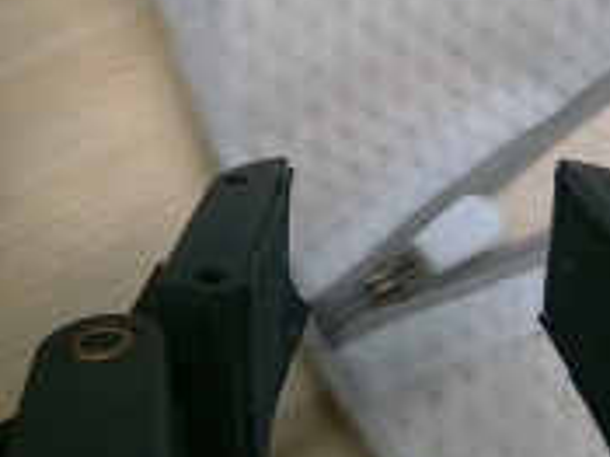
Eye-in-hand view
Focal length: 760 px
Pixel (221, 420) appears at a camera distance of 8.1 cm.
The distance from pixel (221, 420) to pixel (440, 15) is 10.7 cm.
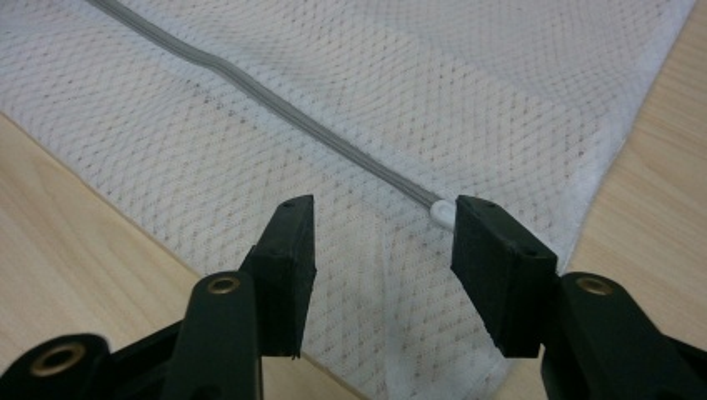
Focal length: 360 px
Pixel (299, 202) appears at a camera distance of 9.6 cm.
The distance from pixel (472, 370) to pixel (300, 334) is 8.1 cm.
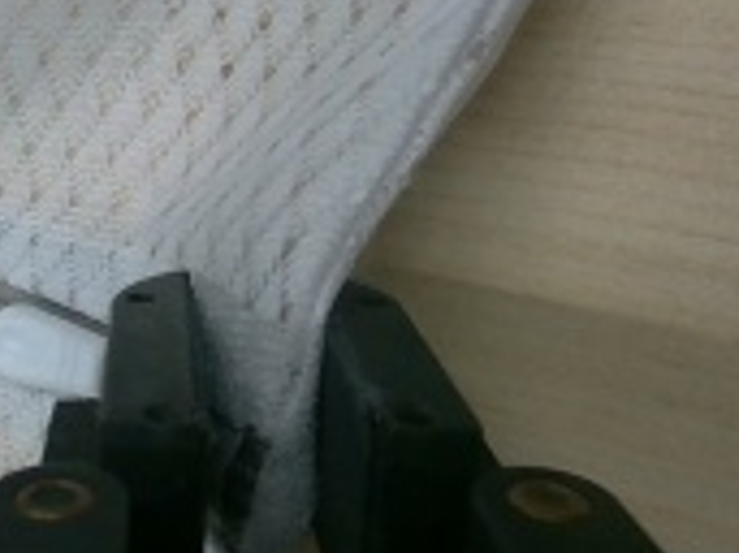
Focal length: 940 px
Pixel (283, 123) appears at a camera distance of 10.1 cm.
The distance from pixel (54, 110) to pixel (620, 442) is 7.7 cm.
